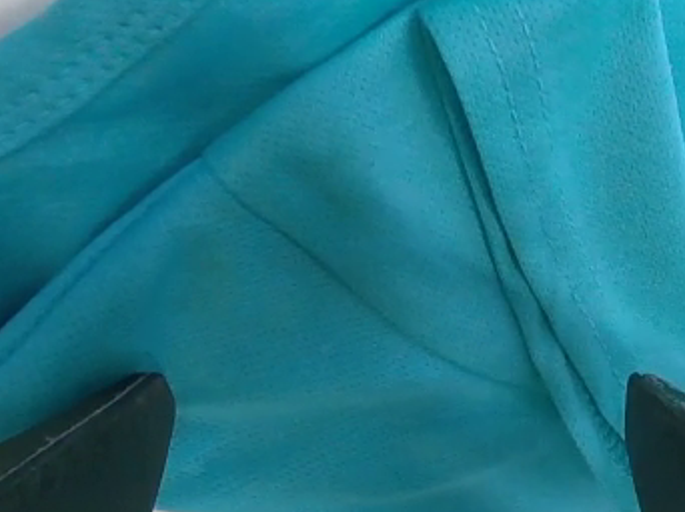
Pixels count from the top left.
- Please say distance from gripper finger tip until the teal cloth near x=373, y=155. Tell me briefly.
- About 4.4 cm straight-line.
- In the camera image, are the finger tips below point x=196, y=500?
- No.
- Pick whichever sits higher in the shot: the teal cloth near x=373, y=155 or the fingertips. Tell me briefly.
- The teal cloth near x=373, y=155 is higher in the shot.
